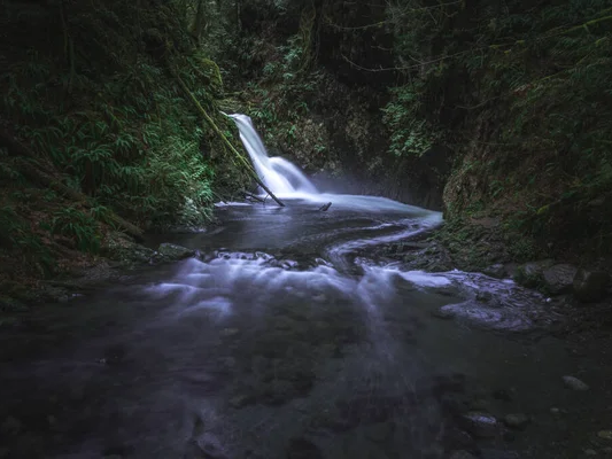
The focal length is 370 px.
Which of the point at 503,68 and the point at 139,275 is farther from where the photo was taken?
the point at 503,68

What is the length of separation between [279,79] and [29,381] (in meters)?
14.5

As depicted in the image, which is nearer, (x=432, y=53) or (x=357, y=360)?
(x=357, y=360)

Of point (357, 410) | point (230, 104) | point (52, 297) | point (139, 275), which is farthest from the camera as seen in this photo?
point (230, 104)

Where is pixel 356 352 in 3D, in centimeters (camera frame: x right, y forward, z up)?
(44, 333, -109)

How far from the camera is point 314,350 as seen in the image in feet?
10.8

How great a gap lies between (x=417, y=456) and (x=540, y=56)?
6.96 metres

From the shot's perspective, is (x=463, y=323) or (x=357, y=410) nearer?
(x=357, y=410)

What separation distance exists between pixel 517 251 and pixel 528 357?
7.45ft

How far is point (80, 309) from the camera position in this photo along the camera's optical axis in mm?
3772

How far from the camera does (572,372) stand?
9.90 feet

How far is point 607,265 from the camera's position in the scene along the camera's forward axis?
4211 mm

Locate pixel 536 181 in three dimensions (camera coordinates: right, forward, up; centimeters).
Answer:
(339, 563, 70)

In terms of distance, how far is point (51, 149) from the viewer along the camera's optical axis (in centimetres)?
580

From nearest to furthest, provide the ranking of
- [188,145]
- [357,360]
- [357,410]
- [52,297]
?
[357,410] < [357,360] < [52,297] < [188,145]

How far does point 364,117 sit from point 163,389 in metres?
11.9

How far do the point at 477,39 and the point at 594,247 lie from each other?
5.34m

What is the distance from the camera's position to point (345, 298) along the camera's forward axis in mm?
4567

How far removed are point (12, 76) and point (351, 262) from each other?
20.5 feet

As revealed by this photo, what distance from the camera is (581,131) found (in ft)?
14.4

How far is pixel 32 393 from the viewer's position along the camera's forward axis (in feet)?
8.07

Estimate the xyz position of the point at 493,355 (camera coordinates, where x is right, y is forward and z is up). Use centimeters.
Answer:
(162, 330, -109)

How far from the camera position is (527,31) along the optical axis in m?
6.81
